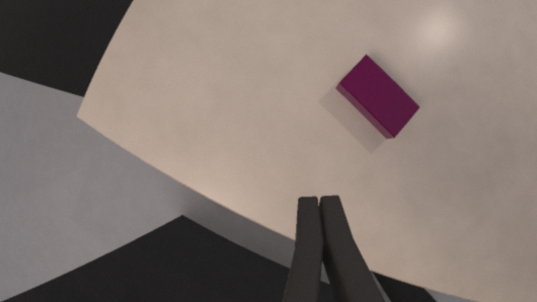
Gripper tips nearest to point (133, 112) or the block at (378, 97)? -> the block at (378, 97)
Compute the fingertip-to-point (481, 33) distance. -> 34.6 cm
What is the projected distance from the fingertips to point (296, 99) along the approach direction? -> 19.1 cm
